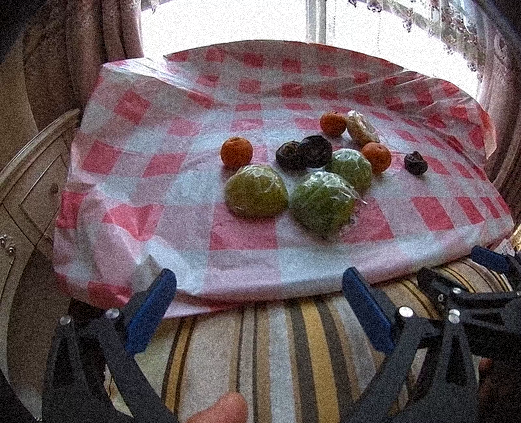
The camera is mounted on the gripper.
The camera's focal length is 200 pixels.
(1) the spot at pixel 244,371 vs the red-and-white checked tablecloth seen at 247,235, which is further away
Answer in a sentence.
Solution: As for the spot at pixel 244,371 and the red-and-white checked tablecloth seen at 247,235, the farther away is the red-and-white checked tablecloth seen at 247,235.
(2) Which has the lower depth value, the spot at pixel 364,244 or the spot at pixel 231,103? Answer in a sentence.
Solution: Between the spot at pixel 364,244 and the spot at pixel 231,103, the one more in the foreground is the spot at pixel 364,244.
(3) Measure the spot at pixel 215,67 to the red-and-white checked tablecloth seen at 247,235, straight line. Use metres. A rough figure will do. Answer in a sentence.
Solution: The distance from the spot at pixel 215,67 to the red-and-white checked tablecloth seen at 247,235 is 0.51m.
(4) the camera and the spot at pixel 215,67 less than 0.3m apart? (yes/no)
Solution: no
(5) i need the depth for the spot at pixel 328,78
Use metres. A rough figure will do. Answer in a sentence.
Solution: The z-distance from the camera to the spot at pixel 328,78 is 0.46m.
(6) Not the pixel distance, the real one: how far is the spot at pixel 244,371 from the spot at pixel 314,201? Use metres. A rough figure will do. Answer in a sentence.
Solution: The distance of the spot at pixel 244,371 from the spot at pixel 314,201 is about 0.13m.
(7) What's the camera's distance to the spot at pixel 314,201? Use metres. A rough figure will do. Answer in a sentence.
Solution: Relative to the camera, the spot at pixel 314,201 sits at a depth of 0.16m.
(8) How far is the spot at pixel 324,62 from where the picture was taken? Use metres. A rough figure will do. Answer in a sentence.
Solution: The depth of the spot at pixel 324,62 is 0.47m.
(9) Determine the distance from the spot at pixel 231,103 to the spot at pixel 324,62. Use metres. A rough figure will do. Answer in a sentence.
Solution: The actual distance between the spot at pixel 231,103 and the spot at pixel 324,62 is close to 0.34m.
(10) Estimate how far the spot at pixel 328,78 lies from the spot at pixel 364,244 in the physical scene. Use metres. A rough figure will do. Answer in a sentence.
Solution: The straight-line distance between the spot at pixel 364,244 and the spot at pixel 328,78 is 0.54m.
